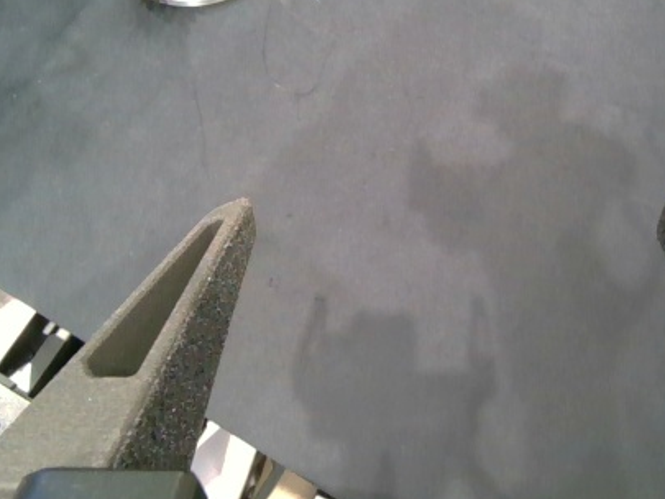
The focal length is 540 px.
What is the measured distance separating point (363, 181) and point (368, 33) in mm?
106

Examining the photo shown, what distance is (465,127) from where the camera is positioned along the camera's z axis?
35.9cm

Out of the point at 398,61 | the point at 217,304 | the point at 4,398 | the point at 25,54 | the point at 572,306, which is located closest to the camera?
the point at 217,304

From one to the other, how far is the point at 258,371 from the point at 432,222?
0.151 m

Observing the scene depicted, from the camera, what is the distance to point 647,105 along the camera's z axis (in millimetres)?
348

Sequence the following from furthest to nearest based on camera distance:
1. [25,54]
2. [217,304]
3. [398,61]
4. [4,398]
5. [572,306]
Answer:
[4,398] → [25,54] → [398,61] → [572,306] → [217,304]

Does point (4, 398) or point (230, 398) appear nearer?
point (230, 398)

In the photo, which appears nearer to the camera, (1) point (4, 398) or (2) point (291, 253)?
(2) point (291, 253)

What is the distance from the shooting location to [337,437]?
0.351m

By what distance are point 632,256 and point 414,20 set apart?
0.225 metres

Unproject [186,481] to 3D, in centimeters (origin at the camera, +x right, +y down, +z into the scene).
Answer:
(-1.8, 2.9, 6.9)

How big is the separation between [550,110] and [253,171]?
0.689 feet

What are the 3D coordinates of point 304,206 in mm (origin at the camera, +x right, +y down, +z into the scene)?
(-17, -29, 365)

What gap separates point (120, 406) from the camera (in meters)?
0.077

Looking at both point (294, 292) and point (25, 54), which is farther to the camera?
point (25, 54)

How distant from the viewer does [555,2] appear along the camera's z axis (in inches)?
14.18

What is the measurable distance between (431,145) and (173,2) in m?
0.203

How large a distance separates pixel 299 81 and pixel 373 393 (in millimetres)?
217

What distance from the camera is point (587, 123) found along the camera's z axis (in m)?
0.351

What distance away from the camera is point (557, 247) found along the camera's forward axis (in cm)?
34.6

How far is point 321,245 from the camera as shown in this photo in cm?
36.2

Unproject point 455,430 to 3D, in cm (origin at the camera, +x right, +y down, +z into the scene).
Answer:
(8.1, 11.9, 34.4)

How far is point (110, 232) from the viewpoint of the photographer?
1.232 ft
